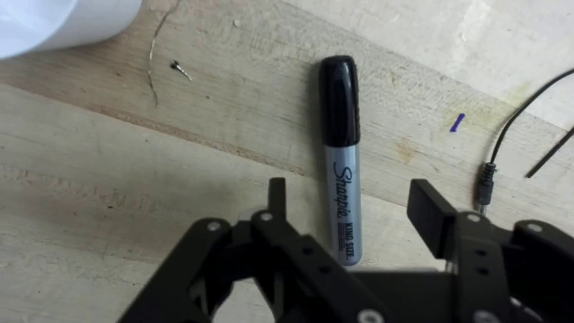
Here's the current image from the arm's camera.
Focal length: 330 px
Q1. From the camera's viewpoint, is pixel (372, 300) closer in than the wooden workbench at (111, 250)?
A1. yes

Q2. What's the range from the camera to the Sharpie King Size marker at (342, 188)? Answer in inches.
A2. 8.3 inches

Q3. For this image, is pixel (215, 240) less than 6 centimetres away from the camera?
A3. no

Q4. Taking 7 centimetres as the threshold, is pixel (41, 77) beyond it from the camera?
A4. yes

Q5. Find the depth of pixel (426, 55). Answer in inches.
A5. 8.0 inches

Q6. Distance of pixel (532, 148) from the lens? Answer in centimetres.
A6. 24.2 centimetres

